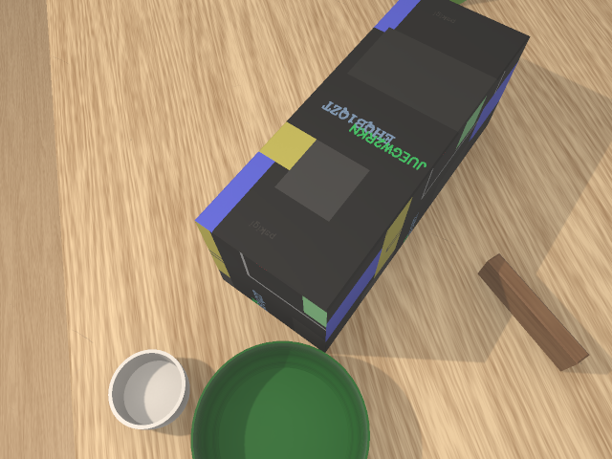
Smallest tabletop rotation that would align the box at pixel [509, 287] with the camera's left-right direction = 58 degrees
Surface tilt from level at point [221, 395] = 60 degrees
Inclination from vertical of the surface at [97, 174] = 90 degrees
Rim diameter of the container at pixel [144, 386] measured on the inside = 1.3 inches
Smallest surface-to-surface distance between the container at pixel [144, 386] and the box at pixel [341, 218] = 1.9 inches
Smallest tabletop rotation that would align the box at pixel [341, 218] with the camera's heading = 39 degrees
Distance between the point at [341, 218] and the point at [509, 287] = 4.0 inches
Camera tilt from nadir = 26 degrees
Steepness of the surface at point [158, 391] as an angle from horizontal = 0 degrees
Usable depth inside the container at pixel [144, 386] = 0.5 inches
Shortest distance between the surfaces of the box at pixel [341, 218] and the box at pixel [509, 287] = 1.7 inches
